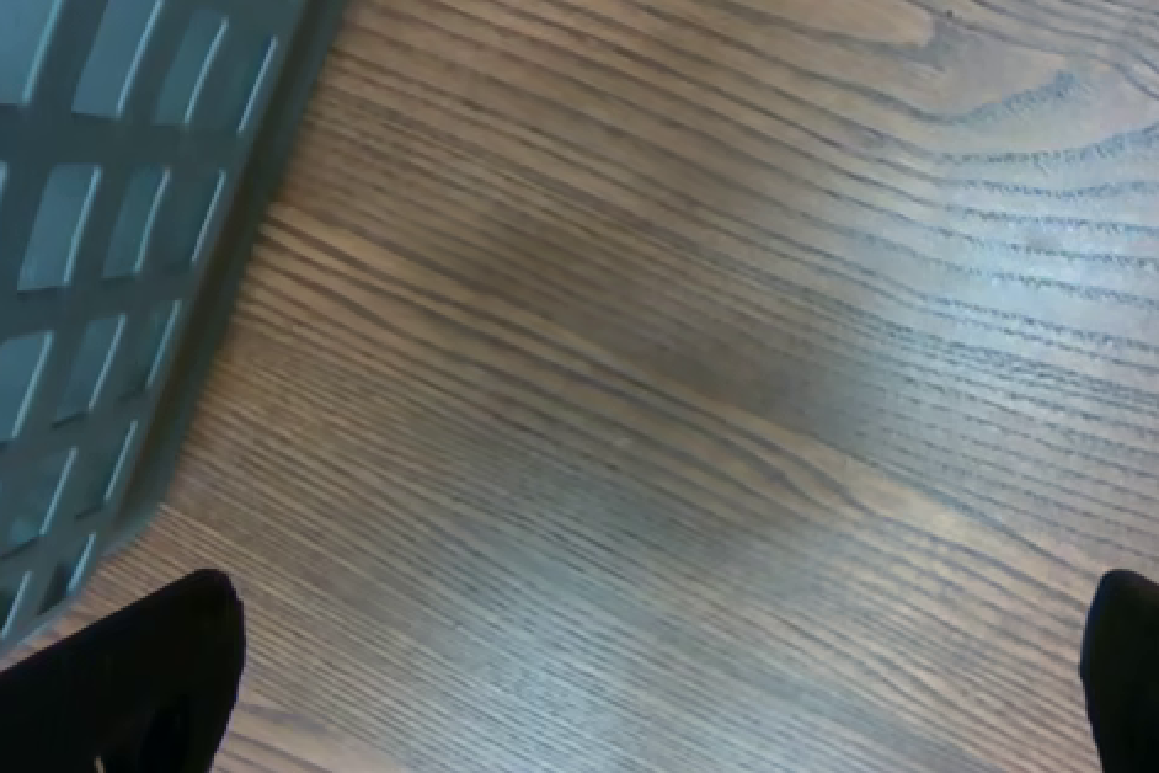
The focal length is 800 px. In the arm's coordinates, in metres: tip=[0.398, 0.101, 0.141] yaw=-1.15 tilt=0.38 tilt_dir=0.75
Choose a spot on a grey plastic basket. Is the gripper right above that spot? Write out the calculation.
Grey plastic basket: pixel (97, 30)
Where the gripper would land: (712, 397)
Gap right in the picture ~ -0.108 m
Gap up in the picture ~ 0.082 m
Picture right, in the arm's axes = (cos(yaw), sin(yaw)) = (cos(-1.15), sin(-1.15)) = (0.408, -0.913)
Picture up, in the arm's axes = (-sin(yaw), cos(yaw)) = (0.913, 0.408)
Move = gap right * picture right + gap up * picture up = -0.108 * (0.408, -0.913) + 0.082 * (0.913, 0.408) = (0.031, 0.132) m
Goal = tip + move = (0.398, 0.101) + (0.031, 0.132) = (0.429, 0.233) m
Distance to move = sqrt(0.031**2 + 0.132**2) = 0.136 m
Lined up (within 0.02 m)? 0.136 >= 0.02, so no
